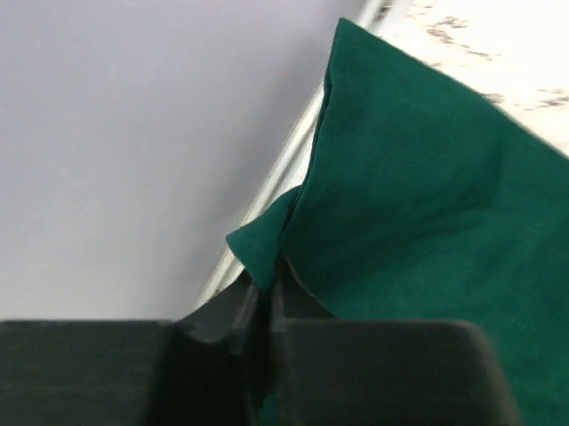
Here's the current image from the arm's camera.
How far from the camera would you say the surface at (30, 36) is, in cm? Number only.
15.9
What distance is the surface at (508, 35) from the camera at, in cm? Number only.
21.5
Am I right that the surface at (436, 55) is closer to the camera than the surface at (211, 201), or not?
Yes
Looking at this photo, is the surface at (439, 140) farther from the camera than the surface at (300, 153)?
No
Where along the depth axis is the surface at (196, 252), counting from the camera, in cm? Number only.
33.3
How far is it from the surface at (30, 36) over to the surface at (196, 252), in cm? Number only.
21.2
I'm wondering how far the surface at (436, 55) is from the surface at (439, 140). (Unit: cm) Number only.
8.2
